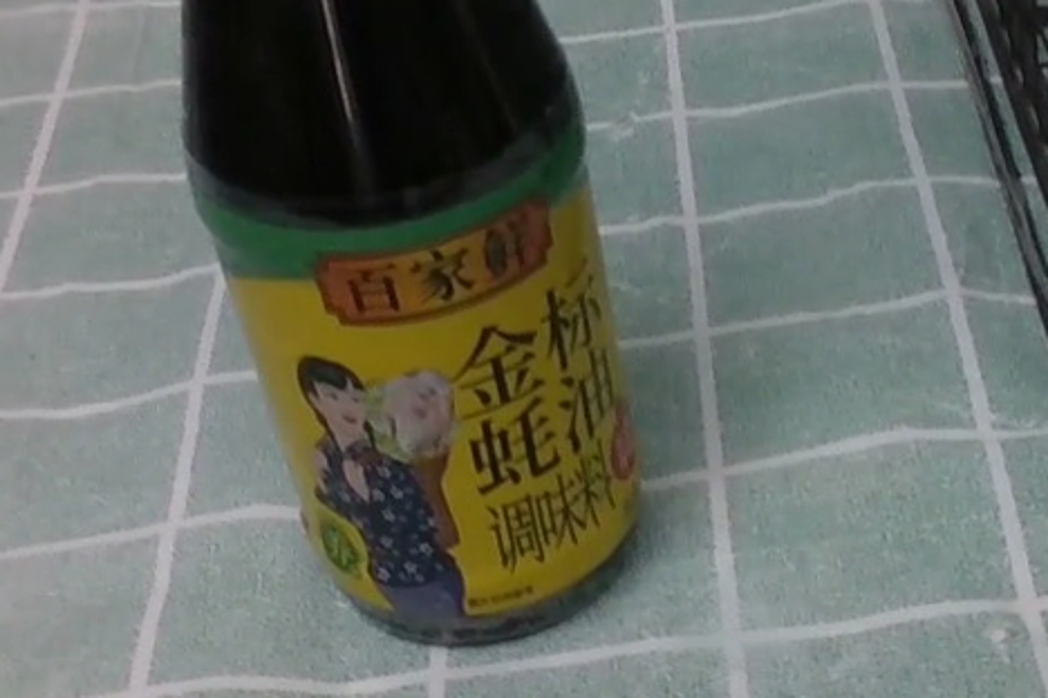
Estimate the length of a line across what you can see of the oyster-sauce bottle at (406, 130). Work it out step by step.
Real span ≈ 5.3 cm
Opposite edges: (190, 165), (581, 102)
Apparent span = sqrt((581 - 190)^2 + (165 - 102)^2) = 396 px
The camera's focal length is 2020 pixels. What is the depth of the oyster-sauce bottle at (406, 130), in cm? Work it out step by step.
Distance = focal length * real span / apparent span = 2020 * 5.3 / 396 = 27.0 cm
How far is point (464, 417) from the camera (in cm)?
28.9
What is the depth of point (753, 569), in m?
0.331
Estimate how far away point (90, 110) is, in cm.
46.1
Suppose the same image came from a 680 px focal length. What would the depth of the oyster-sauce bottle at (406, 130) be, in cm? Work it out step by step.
Distance = focal length * real span / apparent span = 680 * 5.3 / 396 = 9.1 cm
